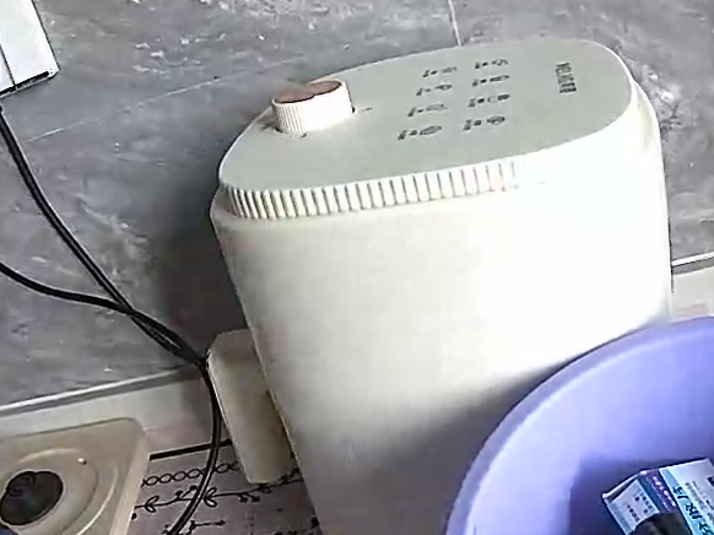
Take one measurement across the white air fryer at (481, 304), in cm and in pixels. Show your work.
Physical span ≈ 18.8 cm
Edges: (266, 377), (669, 241)
Span in pixels = sqrt((669 - 266)^2 + (377 - 241)^2) = 425 px
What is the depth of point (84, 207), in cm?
52.1
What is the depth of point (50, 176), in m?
0.509
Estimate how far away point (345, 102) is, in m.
0.349
